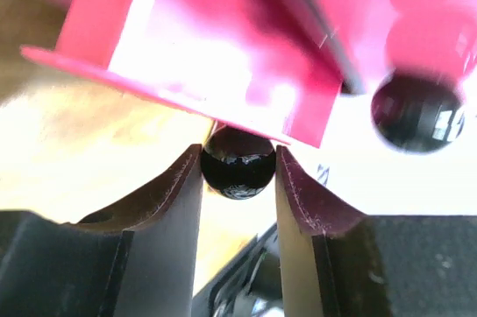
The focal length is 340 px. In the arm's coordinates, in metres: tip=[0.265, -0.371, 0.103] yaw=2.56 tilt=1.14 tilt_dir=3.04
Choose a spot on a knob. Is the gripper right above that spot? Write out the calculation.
Knob: at (416, 111)
Where the gripper would land: (100, 114)
Offset right in the picture ≈ 0.005 m
Offset up in the picture ≈ 0.032 m
Picture right, in the arm's axes = (cos(yaw), sin(yaw)) = (cos(2.56), sin(2.56)) = (-0.836, 0.549)
Picture up, in the arm's axes = (-sin(yaw), cos(yaw)) = (-0.549, -0.836)
Move = offset right × picture right + offset up × picture up = 0.005 × (-0.836, 0.549) + 0.032 × (-0.549, -0.836) = (-0.022, -0.024) m
Target = tip + move = (0.265, -0.371) + (-0.022, -0.024) = (0.243, -0.395) m
Distance to move = √((-0.022)² + (-0.024)²) = 0.033 m
Lined up (within 0.02 m)? 0.033 ≥ 0.02, so no
